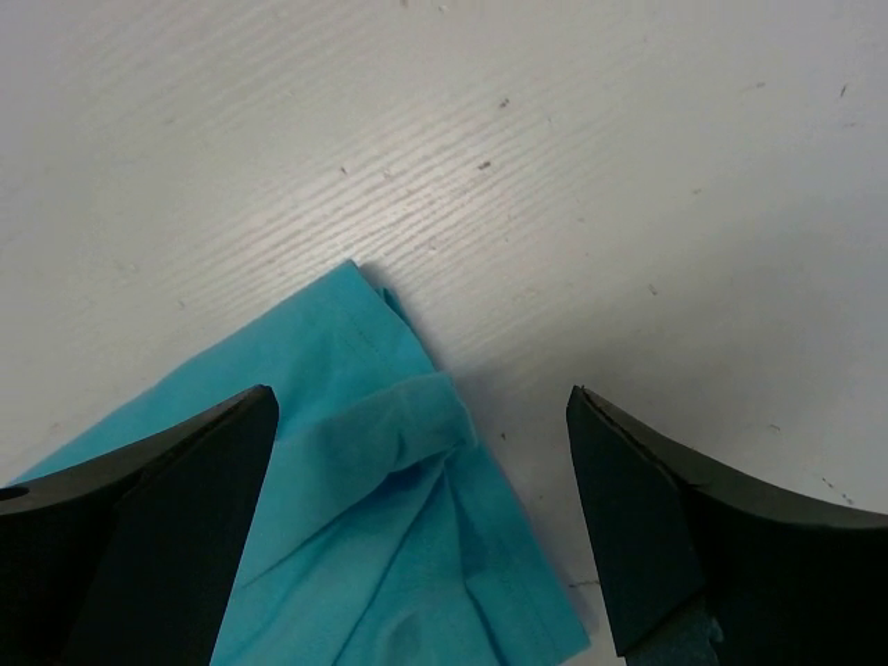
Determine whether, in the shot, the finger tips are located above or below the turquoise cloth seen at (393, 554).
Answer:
Above
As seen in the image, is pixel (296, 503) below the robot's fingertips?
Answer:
Yes
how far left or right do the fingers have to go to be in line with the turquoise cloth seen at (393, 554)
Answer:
Left by 1.3 cm
